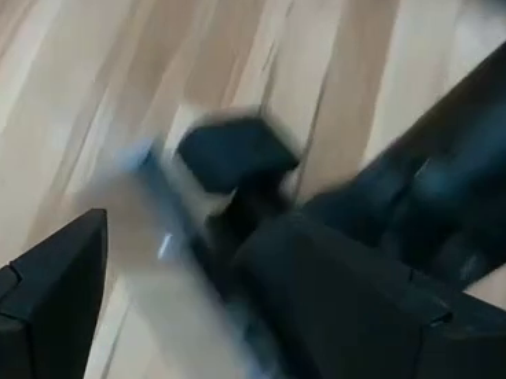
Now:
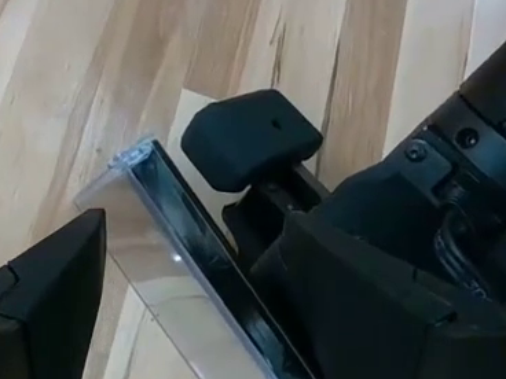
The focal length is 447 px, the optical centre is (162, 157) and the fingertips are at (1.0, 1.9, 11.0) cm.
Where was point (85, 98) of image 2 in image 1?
[92, 103]
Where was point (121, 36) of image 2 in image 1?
[129, 51]
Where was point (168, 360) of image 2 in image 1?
[150, 349]
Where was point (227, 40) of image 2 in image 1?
[225, 60]
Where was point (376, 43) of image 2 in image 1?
[360, 73]
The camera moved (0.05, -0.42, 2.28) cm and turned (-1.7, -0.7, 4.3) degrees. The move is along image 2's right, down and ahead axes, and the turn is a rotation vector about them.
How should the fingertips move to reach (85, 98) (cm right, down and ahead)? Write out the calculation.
Match in image 1: (92, 103)
Lens distortion: small
With the camera's turn undone = (92, 103) rotated by (1.7, 0.7, -4.3) degrees = (93, 95)
Shift in x = 93 - 85 = 8 px, too small to triangulate
Depth by eye ≈ 23.0 cm
Right of the camera = (x - centre x) × depth / focal length = (85 - 162) × 23.0 / 447 = -4.0 cm
Down from the camera = (y - centre y) × depth / focal length = (98 - 157) × 23.0 / 447 = -3.0 cm
Offset = (right, down, depth) - fingertips = (-4.0, -3.0, 23.0) - (1.0, 1.9, 11.0) = (-5.0, -4.9, 12.0) cm
Would the fingertips close on that exact spot? no
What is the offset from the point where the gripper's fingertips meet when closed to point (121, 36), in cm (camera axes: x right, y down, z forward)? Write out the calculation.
Match in image 1: (129, 51)
Lens distortion: small
With the camera's turn undone = (129, 51) rotated by (1.7, 0.7, -4.3) degrees = (126, 40)
Shift in x = 126 - 121 = 5 px, too small to triangulate
Depth by eye ≈ 23.8 cm
Right of the camera = (x - centre x) × depth / focal length = (121 - 162) × 23.8 / 447 = -2.2 cm
Down from the camera = (y - centre y) × depth / focal length = (36 - 157) × 23.8 / 447 = -6.4 cm
Offset = (right, down, depth) - fingertips = (-2.2, -6.4, 23.8) - (1.0, 1.9, 11.0) = (-3.2, -8.3, 12.8) cm
Would the fingertips close on that exact spot? no
